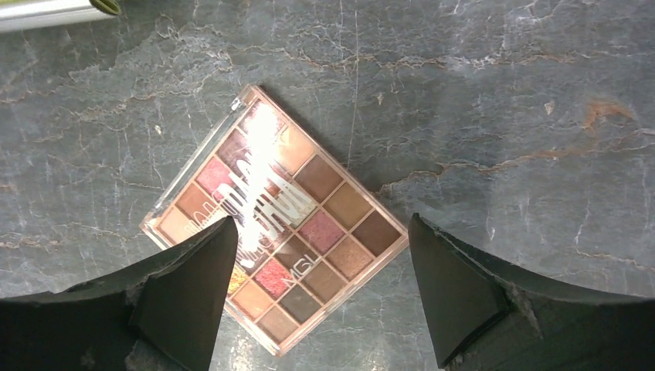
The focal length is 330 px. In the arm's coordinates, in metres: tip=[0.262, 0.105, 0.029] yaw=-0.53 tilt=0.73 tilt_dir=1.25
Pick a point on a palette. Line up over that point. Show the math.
Palette: at (321, 236)
Going straight down, the gripper lands at: (328, 215)
Offset right in the image ≈ -0.004 m
Offset up in the image ≈ -0.011 m
Image right, in the arm's axes = (cos(yaw), sin(yaw)) = (cos(-0.53), sin(-0.53)) = (0.863, -0.506)
Image up, in the arm's axes = (-sin(yaw), cos(yaw)) = (0.506, 0.863)
Move = offset right × image right + offset up × image up = -0.004 × (0.863, -0.506) + (-0.011) × (0.506, 0.863) = (-0.009, -0.007) m
Goal = tip + move = (0.262, 0.105) + (-0.009, -0.007) = (0.253, 0.098) m
Distance to move = √((-0.009)² + (-0.007)²) = 0.011 m
Lined up to begin with (within 0.02 m)? 0.011 < 0.02, so yes
